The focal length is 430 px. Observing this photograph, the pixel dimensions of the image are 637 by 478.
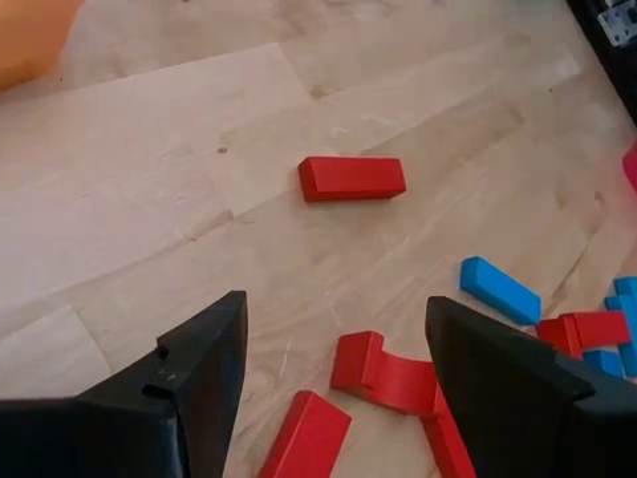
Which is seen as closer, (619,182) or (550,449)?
(550,449)

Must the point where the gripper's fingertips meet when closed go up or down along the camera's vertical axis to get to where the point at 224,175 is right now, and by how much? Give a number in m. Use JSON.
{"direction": "up", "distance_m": 0.056}

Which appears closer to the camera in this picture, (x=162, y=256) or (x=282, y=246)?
(x=162, y=256)

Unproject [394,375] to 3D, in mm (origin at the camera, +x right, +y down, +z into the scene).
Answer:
(43, 78, 247)

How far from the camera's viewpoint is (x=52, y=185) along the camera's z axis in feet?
0.637

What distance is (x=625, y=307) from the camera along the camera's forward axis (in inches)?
16.89

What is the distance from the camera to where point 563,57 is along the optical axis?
1.859 feet

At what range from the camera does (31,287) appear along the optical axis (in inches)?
7.02

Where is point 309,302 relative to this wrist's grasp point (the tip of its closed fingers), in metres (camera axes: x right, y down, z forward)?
(-0.011, 0.017, 0.141)

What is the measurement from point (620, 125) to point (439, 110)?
38.7 cm

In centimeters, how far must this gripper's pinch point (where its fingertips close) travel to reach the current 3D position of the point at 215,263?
13.2

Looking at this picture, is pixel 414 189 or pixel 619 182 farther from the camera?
pixel 619 182

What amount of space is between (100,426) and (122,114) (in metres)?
0.218

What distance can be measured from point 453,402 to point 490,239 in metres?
0.295

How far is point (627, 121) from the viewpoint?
623 millimetres

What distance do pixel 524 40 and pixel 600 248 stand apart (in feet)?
0.839

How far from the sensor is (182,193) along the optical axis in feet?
0.747

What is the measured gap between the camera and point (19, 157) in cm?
19.0

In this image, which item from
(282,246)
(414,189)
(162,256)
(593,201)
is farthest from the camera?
(593,201)

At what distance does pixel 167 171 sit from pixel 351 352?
14.1 centimetres

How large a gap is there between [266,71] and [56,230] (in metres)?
0.166

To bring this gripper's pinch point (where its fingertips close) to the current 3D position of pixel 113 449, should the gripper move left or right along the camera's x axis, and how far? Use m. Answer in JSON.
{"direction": "left", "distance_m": 0.026}

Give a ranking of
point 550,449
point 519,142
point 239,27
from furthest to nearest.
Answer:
point 519,142 > point 239,27 > point 550,449

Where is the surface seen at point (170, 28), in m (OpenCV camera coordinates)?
(-0.089, -0.126, 0.254)

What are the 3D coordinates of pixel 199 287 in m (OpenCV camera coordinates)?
(-0.061, 0.025, 0.218)

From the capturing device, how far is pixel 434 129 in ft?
1.200

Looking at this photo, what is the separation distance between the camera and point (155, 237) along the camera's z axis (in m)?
0.213
